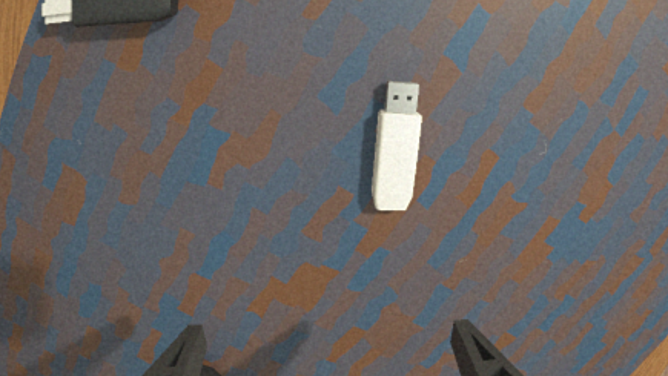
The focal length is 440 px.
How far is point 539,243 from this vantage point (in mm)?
200

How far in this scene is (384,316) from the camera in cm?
21.1

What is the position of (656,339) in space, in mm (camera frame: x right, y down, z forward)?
(229, 106, 238)

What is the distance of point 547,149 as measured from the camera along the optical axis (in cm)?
18.1

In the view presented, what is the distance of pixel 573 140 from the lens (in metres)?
0.180

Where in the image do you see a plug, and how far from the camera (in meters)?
(396, 148), 0.169 meters

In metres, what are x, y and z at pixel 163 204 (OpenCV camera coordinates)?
(-0.075, 0.007, 0.183)

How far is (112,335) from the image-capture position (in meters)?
0.211

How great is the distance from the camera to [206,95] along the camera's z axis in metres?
0.166

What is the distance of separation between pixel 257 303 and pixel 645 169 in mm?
210

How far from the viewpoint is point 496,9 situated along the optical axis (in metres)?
0.158

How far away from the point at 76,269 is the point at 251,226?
0.099 metres

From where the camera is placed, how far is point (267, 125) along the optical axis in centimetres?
17.2
